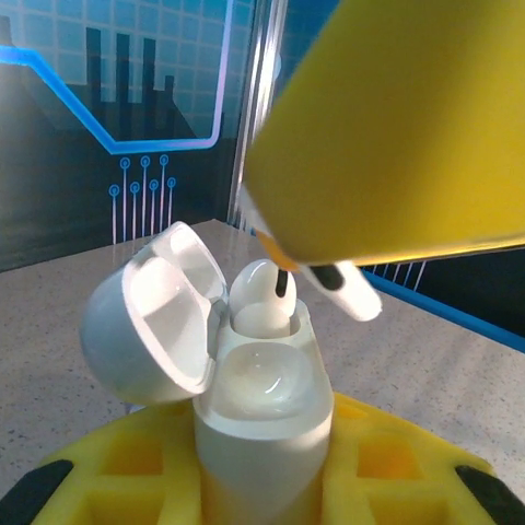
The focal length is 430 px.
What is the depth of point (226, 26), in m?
0.674
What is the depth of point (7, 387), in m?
0.366
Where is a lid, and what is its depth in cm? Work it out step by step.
Position in the image: (160, 289)
Opposite edges: (117, 271), (210, 380)
Size in pixels = √((210 − 117)² + (380 − 271)²) = 143 px
Actual size ≈ 2.1 cm
Depth = focal length × actual size / size in pixels = 430 × 2.1 / 143 = 6.3 cm
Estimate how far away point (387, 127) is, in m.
0.038
